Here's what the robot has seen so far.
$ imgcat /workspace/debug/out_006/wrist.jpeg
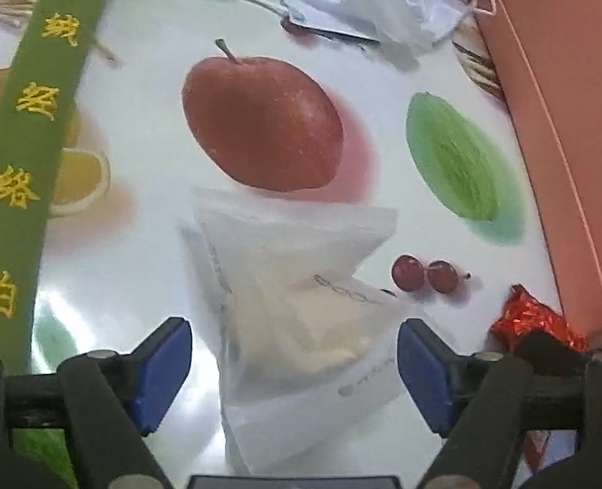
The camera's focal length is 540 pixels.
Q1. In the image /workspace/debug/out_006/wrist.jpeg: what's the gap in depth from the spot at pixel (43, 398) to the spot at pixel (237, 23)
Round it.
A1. 0.19 m

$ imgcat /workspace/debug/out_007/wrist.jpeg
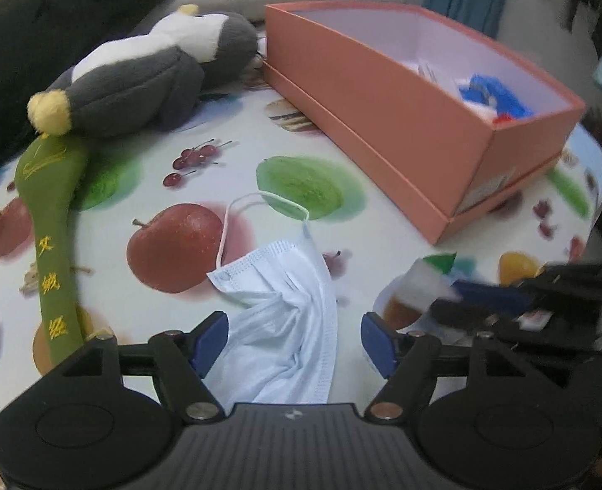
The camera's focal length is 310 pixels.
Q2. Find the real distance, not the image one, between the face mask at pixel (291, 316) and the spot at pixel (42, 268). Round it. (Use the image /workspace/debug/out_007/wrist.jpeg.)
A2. 0.19 m

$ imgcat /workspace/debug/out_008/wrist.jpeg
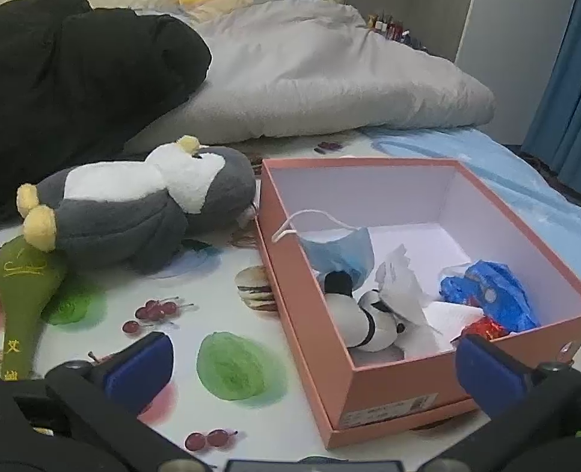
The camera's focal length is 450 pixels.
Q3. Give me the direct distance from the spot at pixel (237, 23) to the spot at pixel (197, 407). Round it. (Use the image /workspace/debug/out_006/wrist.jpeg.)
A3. 0.21 m

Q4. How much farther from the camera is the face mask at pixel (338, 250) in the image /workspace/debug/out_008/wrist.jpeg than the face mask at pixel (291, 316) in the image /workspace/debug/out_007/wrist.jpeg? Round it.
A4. 0.23 m

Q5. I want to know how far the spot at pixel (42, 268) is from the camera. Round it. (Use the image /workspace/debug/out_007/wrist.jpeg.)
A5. 0.18 m

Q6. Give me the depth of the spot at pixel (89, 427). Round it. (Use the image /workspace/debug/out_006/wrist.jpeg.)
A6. 0.08 m

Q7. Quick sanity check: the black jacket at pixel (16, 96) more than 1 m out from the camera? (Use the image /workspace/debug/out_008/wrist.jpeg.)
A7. no

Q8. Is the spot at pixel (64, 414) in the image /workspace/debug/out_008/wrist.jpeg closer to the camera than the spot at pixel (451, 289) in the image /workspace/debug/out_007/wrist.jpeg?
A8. yes

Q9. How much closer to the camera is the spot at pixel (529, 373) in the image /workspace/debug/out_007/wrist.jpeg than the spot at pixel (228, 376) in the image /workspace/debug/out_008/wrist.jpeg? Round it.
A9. 0.38 m

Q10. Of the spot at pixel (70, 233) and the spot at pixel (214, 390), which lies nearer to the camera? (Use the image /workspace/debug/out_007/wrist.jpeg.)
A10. the spot at pixel (214, 390)

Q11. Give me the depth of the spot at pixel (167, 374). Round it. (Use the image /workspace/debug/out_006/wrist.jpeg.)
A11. 0.12 m

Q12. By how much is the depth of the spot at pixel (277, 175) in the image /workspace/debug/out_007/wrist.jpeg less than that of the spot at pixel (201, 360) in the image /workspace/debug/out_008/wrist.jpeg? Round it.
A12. 0.16 m

